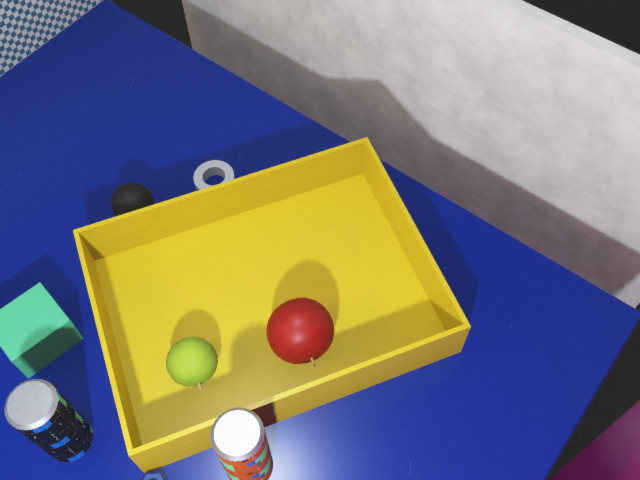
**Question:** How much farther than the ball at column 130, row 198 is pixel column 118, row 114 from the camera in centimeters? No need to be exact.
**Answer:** around 15 centimetres

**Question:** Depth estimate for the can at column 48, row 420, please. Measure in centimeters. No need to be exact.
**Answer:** around 71 centimetres

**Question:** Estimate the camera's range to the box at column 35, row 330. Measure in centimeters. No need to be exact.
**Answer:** around 84 centimetres

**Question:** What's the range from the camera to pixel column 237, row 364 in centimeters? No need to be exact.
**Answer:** around 87 centimetres

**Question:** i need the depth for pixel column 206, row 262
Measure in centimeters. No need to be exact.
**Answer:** around 94 centimetres

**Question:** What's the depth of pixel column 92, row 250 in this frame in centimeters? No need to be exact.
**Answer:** around 93 centimetres

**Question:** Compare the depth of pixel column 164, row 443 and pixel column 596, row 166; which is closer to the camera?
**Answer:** pixel column 164, row 443

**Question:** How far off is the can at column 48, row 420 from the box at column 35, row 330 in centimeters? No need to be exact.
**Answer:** around 16 centimetres

